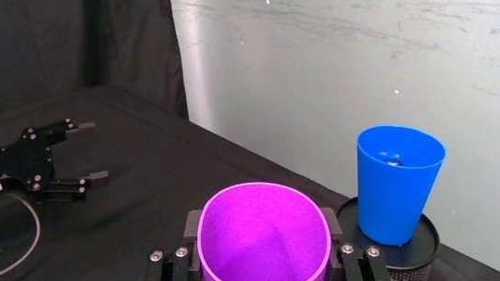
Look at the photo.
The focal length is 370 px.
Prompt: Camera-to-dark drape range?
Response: 31 inches from the camera.

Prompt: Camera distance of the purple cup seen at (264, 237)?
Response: The camera is 7 inches from the purple cup seen at (264, 237).

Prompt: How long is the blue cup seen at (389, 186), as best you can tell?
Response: It measures roughly 4 inches.

